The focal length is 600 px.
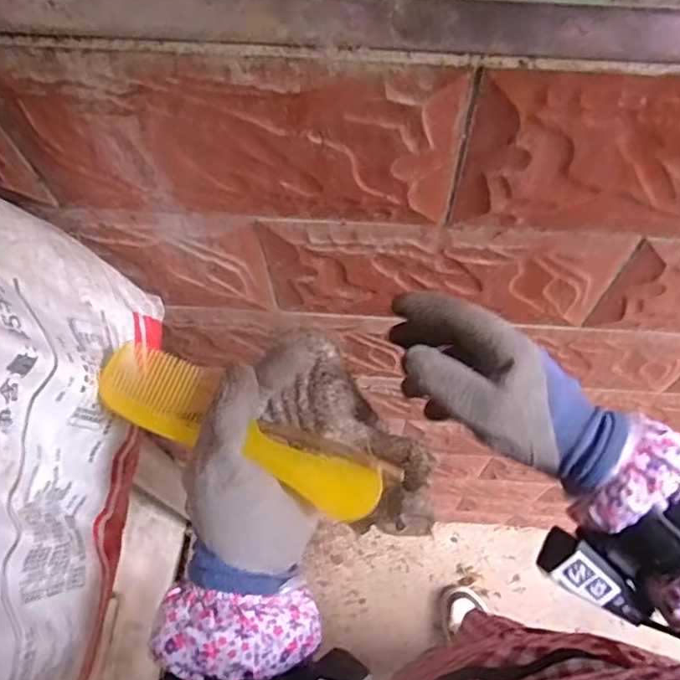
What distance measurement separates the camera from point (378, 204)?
1.351 feet

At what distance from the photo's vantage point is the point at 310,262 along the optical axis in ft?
1.587

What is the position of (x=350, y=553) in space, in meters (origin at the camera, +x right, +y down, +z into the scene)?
(0.026, 0.508, 1.422)

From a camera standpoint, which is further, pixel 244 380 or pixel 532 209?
pixel 532 209

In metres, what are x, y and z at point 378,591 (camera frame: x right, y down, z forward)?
(0.090, 0.587, 1.395)

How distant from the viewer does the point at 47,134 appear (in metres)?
0.380

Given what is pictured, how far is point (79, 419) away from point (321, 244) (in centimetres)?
20.8

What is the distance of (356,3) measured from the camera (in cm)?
29.2

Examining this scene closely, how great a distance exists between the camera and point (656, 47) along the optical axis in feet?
0.967

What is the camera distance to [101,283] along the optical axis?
17.45 inches

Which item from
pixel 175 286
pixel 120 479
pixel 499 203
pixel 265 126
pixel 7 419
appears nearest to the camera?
pixel 7 419

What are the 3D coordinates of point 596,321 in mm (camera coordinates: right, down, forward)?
(232, -17, 535)

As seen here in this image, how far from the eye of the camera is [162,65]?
0.328 m

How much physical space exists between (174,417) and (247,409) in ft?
0.180

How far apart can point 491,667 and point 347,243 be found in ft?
1.073

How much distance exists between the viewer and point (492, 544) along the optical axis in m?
1.405

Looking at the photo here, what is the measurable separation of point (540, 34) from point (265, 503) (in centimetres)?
29.0

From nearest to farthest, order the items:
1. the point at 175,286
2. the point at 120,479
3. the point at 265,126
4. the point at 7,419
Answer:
the point at 7,419 < the point at 265,126 < the point at 120,479 < the point at 175,286

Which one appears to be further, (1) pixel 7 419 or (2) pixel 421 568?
(2) pixel 421 568

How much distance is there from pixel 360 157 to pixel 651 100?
0.163 m

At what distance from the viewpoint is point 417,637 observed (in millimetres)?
1289

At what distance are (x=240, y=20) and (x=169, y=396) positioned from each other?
0.218m

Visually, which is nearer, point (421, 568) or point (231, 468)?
point (231, 468)
